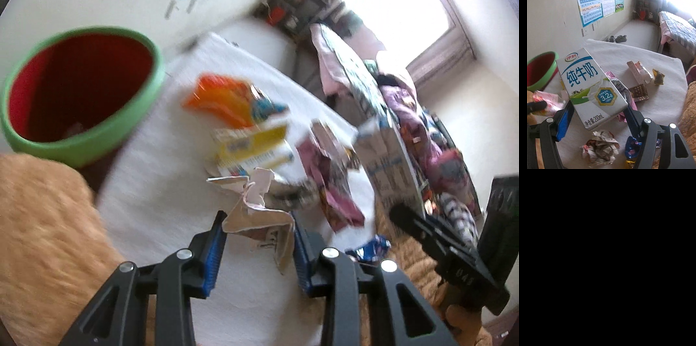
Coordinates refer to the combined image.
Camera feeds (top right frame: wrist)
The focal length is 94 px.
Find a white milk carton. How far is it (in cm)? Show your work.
Location: (589, 85)
Edge pixels: (569, 97), (607, 76)
Size in the image = √((607 − 569)² + (97 − 76)²) = 43 px
Physical size ≈ 4.9 cm
Depth = focal length × physical size ÷ size in the image = 94 × 4.9 ÷ 43 = 10.7 cm
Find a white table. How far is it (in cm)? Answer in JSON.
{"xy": [659, 98], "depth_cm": 24.9}
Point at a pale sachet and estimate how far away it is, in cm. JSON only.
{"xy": [640, 72], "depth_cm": 27.8}
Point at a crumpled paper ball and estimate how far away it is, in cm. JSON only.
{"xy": [601, 147], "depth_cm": 15.9}
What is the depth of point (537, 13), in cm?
39.1
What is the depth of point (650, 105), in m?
0.24
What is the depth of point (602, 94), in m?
0.10
